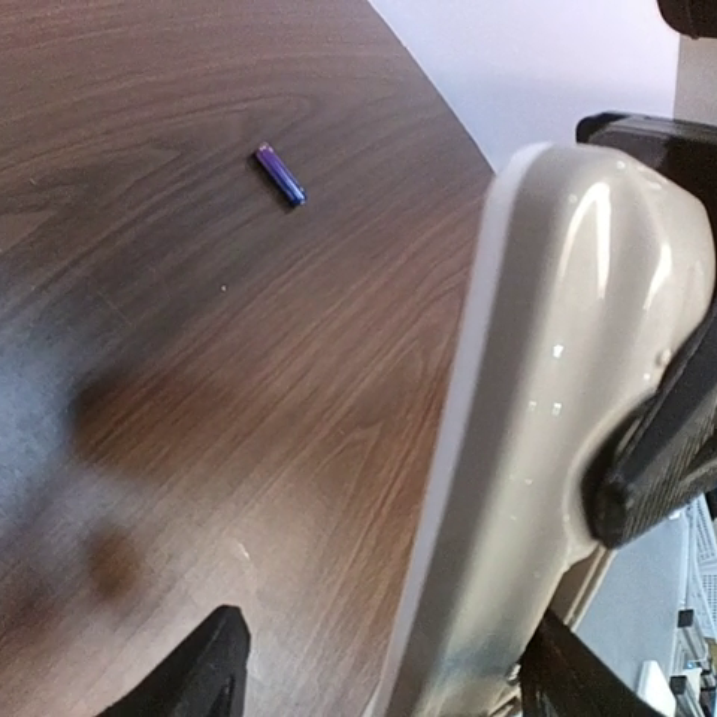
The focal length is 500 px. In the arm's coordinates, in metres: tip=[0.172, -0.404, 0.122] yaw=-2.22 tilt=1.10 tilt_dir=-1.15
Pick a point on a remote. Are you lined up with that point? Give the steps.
Remote: at (559, 374)
Spot straight below the gripper: (382, 634)
Offset right in the image ≈ -0.026 m, ignoring height (the point only appears right of the landing spot because of the viewpoint)
Offset up in the image ≈ 0.029 m
Image right, in the arm's axes = (cos(yaw), sin(yaw)) = (cos(-2.22), sin(-2.22)) = (-0.605, -0.797)
Image up, in the arm's axes = (-sin(yaw), cos(yaw)) = (0.797, -0.605)
Move = offset right × image right + offset up × image up = -0.026 × (-0.605, -0.797) + 0.029 × (0.797, -0.605) = (0.039, 0.003) m
Target = tip + move = (0.172, -0.404) + (0.039, 0.003) = (0.211, -0.401) m
Distance to move = √(0.039² + 0.003²) = 0.039 m
Lined up (within 0.02 m)? 0.039 ≥ 0.02, so no
